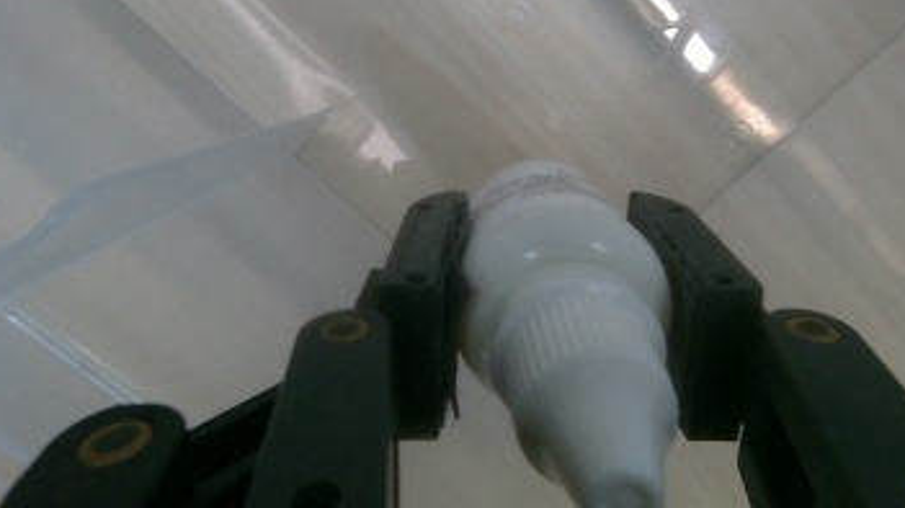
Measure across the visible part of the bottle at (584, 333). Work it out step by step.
True size: about 2.8 cm
Endpoints: (460, 333), (663, 333)
Size in pixels = 663 - 460 = 203 px
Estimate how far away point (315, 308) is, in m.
0.16
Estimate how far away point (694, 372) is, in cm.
7.6
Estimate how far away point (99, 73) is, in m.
0.14
